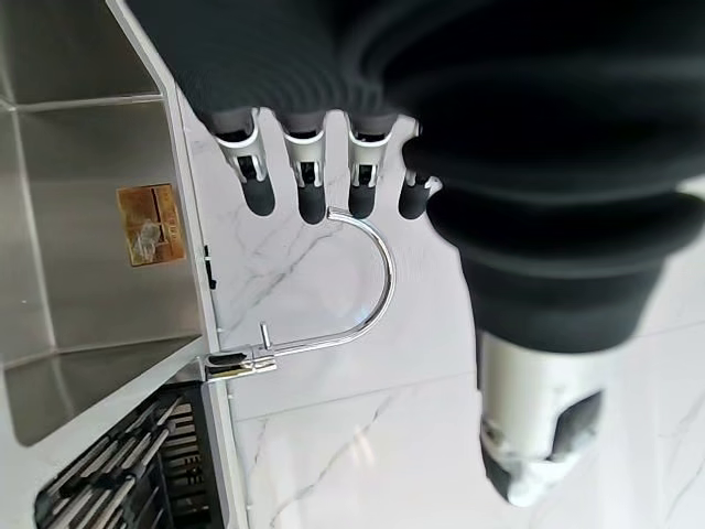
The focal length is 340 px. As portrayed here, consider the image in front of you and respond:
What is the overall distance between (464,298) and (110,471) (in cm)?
62.4

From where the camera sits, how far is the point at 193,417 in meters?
0.457

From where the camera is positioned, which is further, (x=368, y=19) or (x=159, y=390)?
(x=159, y=390)

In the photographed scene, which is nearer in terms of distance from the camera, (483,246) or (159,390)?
(483,246)

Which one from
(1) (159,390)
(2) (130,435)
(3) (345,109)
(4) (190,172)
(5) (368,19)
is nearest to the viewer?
(5) (368,19)

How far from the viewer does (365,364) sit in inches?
26.81

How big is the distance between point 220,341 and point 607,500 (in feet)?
2.964

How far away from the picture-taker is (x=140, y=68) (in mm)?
452

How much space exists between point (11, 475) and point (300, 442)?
554 millimetres

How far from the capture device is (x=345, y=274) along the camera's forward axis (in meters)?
0.672

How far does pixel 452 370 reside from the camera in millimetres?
714

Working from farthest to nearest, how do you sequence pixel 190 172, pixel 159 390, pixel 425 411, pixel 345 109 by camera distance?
pixel 425 411, pixel 190 172, pixel 159 390, pixel 345 109

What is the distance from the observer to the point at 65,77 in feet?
1.434

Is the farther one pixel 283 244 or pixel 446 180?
pixel 283 244

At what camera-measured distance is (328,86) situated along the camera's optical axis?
0.069 metres

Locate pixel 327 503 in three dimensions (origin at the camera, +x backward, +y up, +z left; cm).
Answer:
(-66.8, -42.2, 5.8)

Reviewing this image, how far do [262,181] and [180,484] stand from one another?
47.7 centimetres

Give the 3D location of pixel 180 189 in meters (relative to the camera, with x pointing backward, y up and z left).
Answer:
(-0.510, 0.143, 0.263)

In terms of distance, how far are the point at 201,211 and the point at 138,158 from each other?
0.136 meters

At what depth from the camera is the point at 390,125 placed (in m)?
0.122

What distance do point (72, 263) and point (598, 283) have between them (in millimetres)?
602

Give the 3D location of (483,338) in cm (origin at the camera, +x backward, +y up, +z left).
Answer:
(-7.2, -1.1, -2.6)

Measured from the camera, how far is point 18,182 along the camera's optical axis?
1.479 ft
